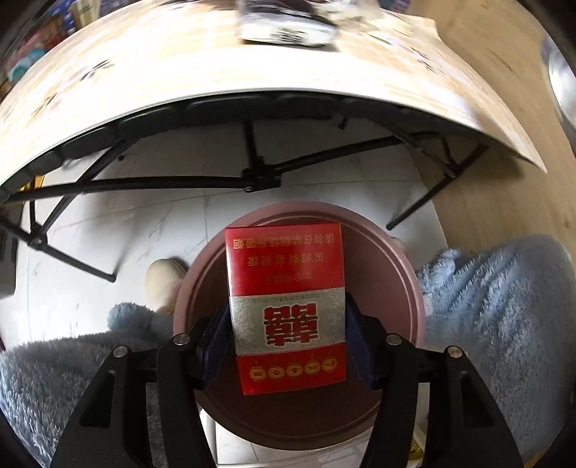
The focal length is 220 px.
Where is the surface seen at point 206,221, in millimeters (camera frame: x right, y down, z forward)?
(-208, -47, 554)

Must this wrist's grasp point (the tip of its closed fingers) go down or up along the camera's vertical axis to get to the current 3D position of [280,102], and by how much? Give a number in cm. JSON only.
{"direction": "up", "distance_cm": 8.4}

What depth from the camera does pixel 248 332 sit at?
0.094 metres

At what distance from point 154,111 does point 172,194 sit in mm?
585

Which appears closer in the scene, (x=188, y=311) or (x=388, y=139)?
(x=188, y=311)

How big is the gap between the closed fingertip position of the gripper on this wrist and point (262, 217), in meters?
0.106

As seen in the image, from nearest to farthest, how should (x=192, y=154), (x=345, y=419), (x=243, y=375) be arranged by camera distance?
(x=243, y=375), (x=345, y=419), (x=192, y=154)

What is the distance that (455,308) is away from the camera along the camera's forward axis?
0.751 feet

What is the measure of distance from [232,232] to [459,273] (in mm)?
314

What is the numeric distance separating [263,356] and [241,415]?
137 mm

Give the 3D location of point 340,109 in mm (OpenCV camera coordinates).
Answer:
(22, -52, 76)

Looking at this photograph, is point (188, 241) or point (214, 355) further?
point (188, 241)

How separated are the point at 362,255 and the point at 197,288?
0.635 ft

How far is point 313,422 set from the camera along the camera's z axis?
0.576ft

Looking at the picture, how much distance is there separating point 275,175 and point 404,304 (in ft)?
0.725

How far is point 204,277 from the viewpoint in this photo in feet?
0.640

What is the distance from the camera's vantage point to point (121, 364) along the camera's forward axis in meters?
0.050

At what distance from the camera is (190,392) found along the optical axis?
1.88 inches

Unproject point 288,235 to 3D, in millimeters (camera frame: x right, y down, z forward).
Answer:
(1, -2, 100)

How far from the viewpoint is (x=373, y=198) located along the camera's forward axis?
65.6 centimetres

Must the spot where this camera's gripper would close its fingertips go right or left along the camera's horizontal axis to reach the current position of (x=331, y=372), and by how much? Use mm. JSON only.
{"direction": "right", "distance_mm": 24}

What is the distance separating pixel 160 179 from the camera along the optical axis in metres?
0.199

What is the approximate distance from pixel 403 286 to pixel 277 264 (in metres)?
0.196

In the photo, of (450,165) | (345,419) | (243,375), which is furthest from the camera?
(450,165)

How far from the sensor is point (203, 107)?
0.062 m

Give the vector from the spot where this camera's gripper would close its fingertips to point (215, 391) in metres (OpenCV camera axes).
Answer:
(-0.068, 0.111, 0.038)
